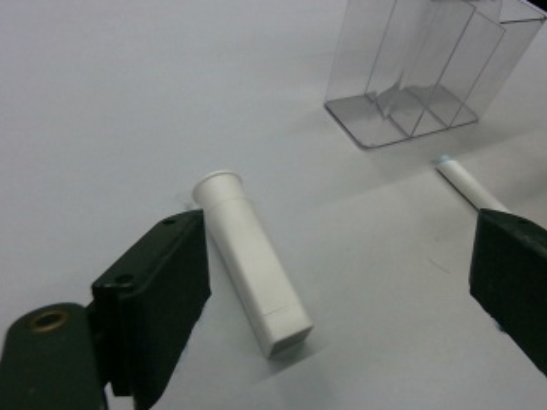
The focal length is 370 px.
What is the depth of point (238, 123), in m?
0.25
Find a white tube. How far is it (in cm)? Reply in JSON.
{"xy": [252, 260], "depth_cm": 16.3}
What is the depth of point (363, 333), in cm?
17.2
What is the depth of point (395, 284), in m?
0.19
